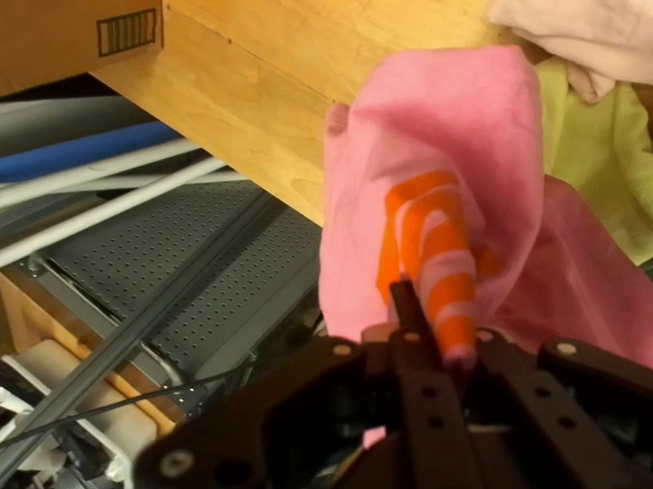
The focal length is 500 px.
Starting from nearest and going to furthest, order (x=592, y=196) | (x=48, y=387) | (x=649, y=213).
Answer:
(x=649, y=213) → (x=592, y=196) → (x=48, y=387)

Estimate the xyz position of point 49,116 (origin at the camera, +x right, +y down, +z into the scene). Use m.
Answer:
(-0.695, -0.323, 1.261)

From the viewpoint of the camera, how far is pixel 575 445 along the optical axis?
81 mm

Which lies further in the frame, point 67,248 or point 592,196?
point 67,248

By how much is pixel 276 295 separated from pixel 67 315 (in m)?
0.460

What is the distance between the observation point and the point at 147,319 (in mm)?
977

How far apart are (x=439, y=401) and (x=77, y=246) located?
117.7 centimetres

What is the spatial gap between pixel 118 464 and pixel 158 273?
1.355 ft

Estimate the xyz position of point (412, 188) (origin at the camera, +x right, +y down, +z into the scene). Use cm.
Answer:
(2.8, -1.8, 16.2)

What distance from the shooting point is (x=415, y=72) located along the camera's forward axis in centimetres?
18.1

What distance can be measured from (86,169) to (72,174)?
1.05 inches

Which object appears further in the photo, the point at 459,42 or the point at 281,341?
the point at 281,341

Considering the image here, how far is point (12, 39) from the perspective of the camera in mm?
430

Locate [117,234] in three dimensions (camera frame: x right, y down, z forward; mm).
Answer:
(-495, -23, 1185)

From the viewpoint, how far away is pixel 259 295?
47.90 inches

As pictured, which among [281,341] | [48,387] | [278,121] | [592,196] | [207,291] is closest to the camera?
[592,196]

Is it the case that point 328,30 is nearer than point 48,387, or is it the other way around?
point 328,30

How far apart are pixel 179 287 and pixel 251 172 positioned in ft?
1.665

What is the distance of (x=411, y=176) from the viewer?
0.166 meters

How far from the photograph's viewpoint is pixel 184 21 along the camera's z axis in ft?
1.786

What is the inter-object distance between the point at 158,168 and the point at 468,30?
100.6 centimetres

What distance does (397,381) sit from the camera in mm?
101

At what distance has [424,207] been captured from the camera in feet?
0.502
